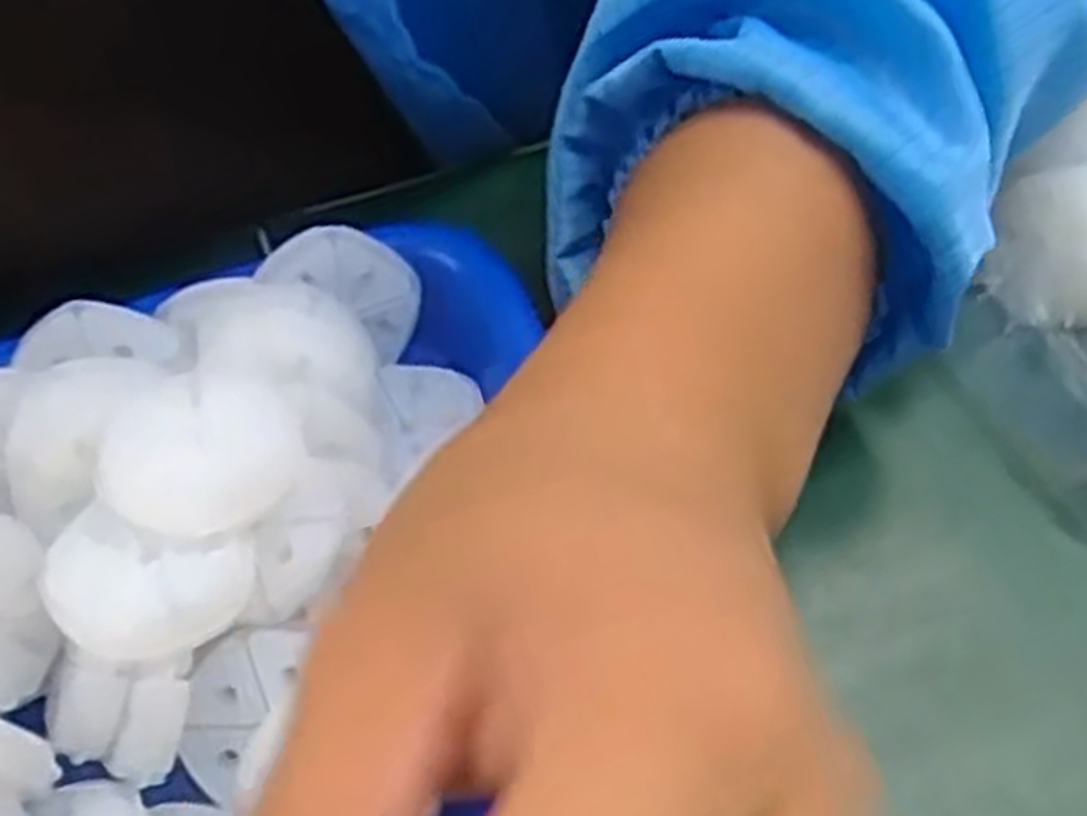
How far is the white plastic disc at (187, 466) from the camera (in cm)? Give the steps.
Edge pixels: (95, 458), (306, 458)
Physical size ≈ 4.2 cm
Size in pixels = 306 − 95 = 211 px
Focal length ≈ 1210 px
Depth = focal length × physical size ÷ size in pixels = 1210 × 4.2 ÷ 211 = 24.1 cm
